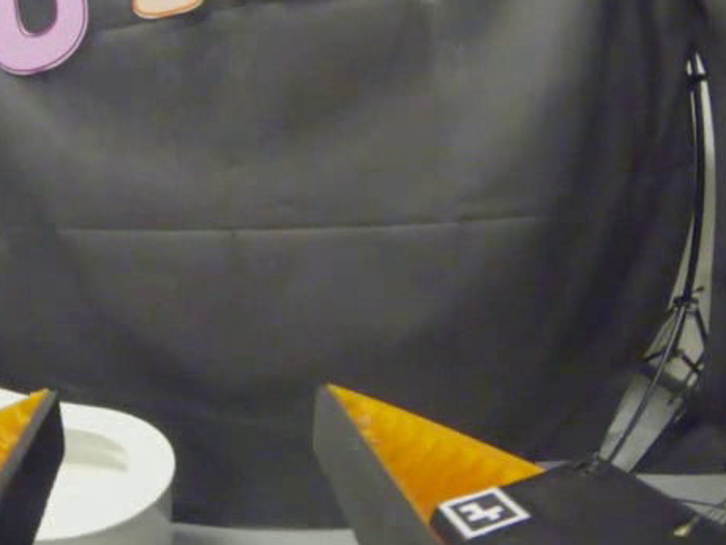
What distance is the spot at (420,180) from the camera at?
[1] 625mm
[2] 1250mm

1

So how far is the spot at (420,180) from the spot at (27,144)?
[1] 352mm
[2] 219mm
[3] 565mm

3

Of the spot at (400,56) and the spot at (508,427), which sits deeper in the scene?
[1] the spot at (400,56)
[2] the spot at (508,427)

2

Please identify which of the spot at (188,97) and the spot at (221,395) is nearest the camera.
[1] the spot at (188,97)
[2] the spot at (221,395)

1

How far apart are the spot at (221,395) and the spot at (508,427) in real space, point to point?
[1] 222mm
[2] 457mm

2

Camera-to-spot at (27,144) range?
[1] 1262mm
[2] 603mm

2

